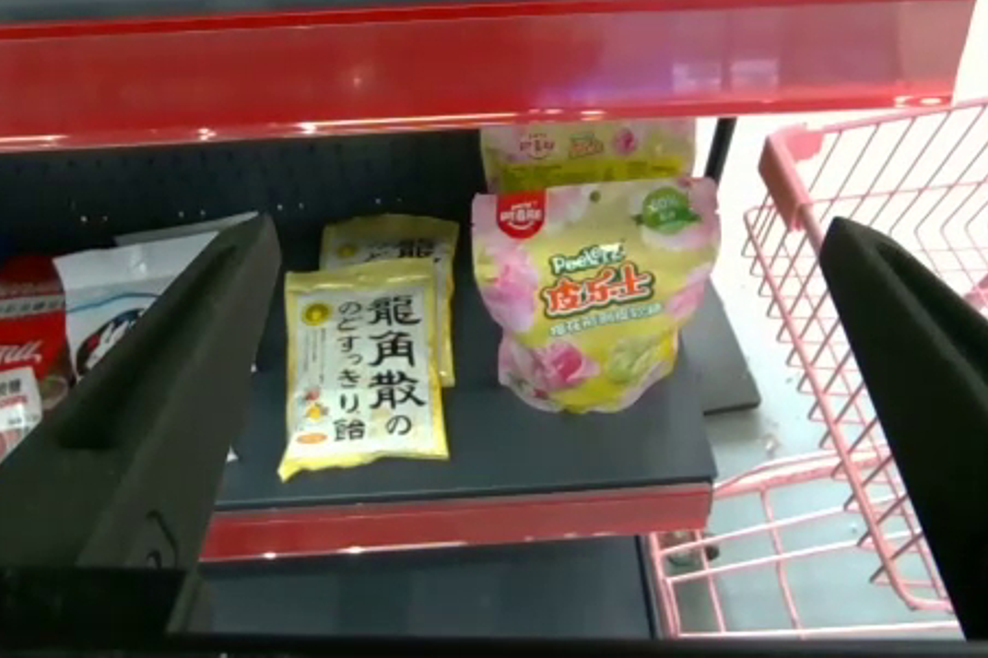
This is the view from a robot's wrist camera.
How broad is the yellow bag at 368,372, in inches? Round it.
5in

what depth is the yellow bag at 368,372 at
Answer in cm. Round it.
58cm

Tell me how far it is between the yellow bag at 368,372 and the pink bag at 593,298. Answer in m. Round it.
0.20m

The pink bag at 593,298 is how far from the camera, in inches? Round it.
20in

